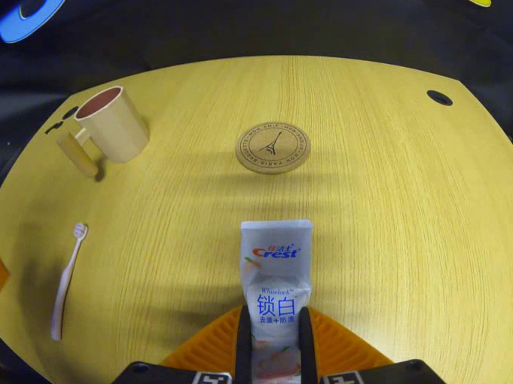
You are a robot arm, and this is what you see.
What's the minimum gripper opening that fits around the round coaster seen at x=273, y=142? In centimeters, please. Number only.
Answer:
9.1
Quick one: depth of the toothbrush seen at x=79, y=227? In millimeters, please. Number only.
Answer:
232
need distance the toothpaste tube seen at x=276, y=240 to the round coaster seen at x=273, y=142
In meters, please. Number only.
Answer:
0.196
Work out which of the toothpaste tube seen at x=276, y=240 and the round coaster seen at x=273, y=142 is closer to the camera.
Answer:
toothpaste tube
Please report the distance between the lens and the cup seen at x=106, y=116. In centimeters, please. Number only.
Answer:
22.3
